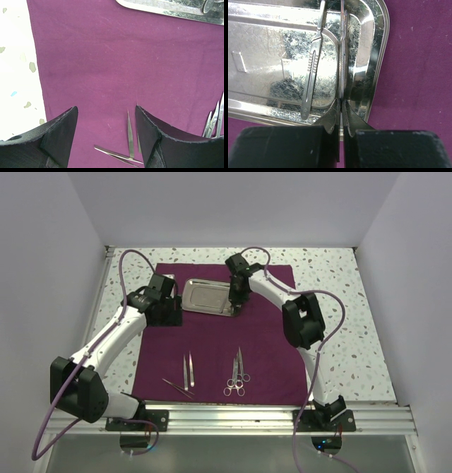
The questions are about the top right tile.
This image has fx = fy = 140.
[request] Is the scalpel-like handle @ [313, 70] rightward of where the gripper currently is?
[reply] no
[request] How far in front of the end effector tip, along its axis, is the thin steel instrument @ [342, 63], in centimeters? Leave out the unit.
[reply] 1.7
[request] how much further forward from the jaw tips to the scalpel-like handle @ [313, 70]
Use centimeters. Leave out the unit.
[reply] 2.0
